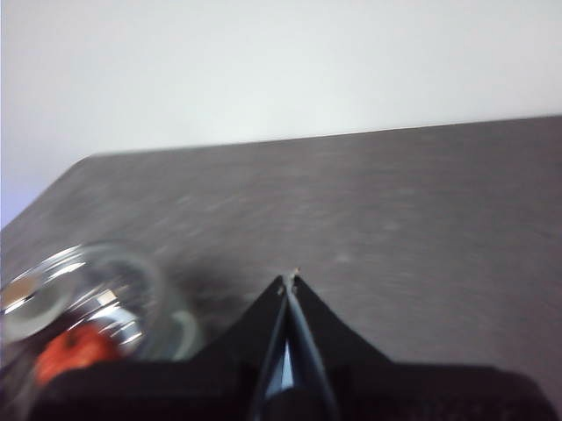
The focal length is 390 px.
[INFO] depth of the pumpkin at (75,347): 41.4cm
[INFO] the point at (47,132) camera range: 101.7cm
[INFO] depth of the point at (417,211): 58.2cm
